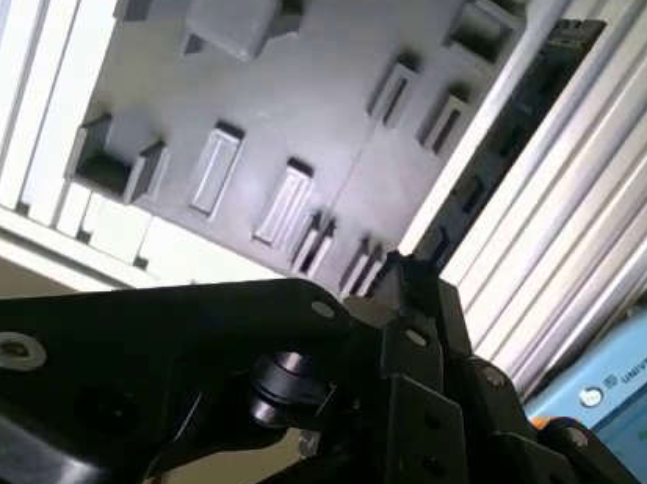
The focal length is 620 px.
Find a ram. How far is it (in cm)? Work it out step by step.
Position in the image: (502, 141)
Edge pixels: (428, 257), (581, 22)
Span in the image = sqrt((581 - 428)**2 + (257 - 22)**2) = 280 px
True span ~ 7.0 cm
Distance = focal length * true span / span in the image = 620 * 7.0 / 280 = 15.5 cm
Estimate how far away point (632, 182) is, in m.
0.41
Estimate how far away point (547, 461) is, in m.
0.10
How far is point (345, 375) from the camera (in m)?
0.11
